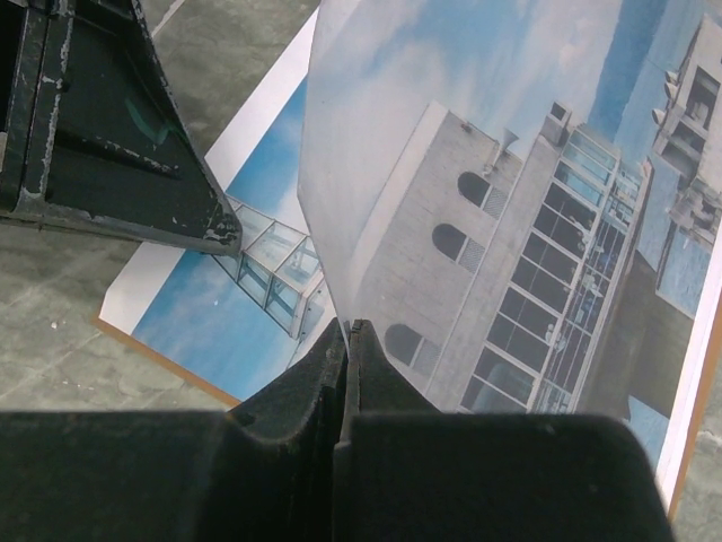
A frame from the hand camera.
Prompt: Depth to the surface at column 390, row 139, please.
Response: Seen from the camera, the surface at column 390, row 139 lies at a depth of 26.1 cm.

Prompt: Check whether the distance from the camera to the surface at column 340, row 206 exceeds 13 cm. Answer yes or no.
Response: Yes.

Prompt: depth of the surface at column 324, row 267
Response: Relative to the camera, the surface at column 324, row 267 sits at a depth of 23.1 cm.

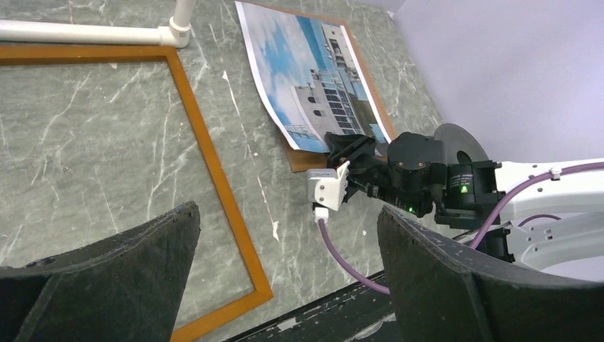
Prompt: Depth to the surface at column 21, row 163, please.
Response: Seen from the camera, the surface at column 21, row 163 lies at a depth of 36.9 cm.

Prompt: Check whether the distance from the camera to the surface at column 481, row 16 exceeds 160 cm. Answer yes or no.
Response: No.

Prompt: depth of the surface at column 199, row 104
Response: Relative to the camera, the surface at column 199, row 104 sits at a depth of 51.6 cm.

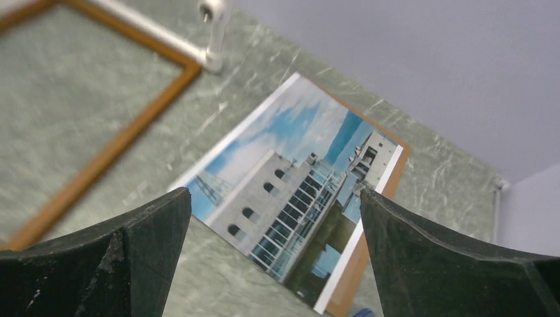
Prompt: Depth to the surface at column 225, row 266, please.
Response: Seen from the camera, the surface at column 225, row 266 lies at a depth of 42.1 cm.

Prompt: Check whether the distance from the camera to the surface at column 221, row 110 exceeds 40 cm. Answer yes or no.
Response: Yes.

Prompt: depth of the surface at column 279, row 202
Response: Relative to the camera, the surface at column 279, row 202 sits at a depth of 49.2 cm.

